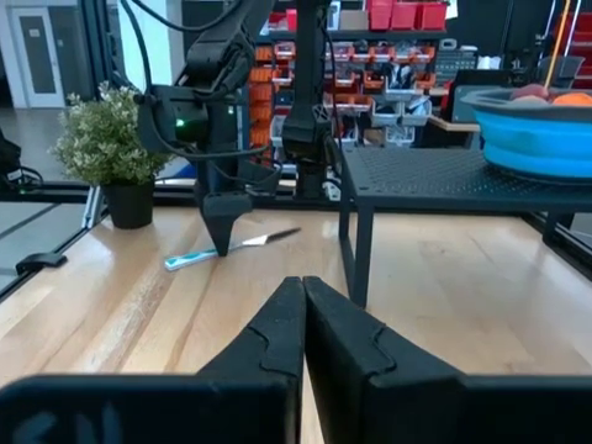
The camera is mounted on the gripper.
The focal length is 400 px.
Pixel x=131, y=233 has a depth from the camera of 24.2 inches.
The thin blue-and-white stick near x=234, y=247 has a depth from the camera of 23.0 inches.
Pixel x=265, y=49 has a depth from the camera of 97.6 inches.
Pixel x=47, y=296 has a depth from the camera of 17.4 inches.
Pixel x=373, y=121 has a depth from the camera of 90.9 inches.
Pixel x=290, y=120 has a depth from the camera of 26.3 inches.
Between the thin blue-and-white stick near x=234, y=247 and pixel x=265, y=49, the distance is 86.7 inches.
From the viewpoint of this photo, pixel x=189, y=366 is 13.9 inches away.
